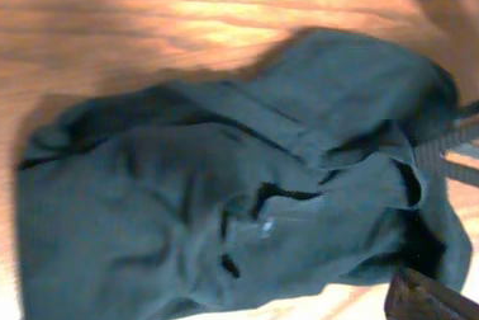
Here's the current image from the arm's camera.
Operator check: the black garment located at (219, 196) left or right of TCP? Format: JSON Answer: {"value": "right"}
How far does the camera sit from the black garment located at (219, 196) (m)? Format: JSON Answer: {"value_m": 0.244}
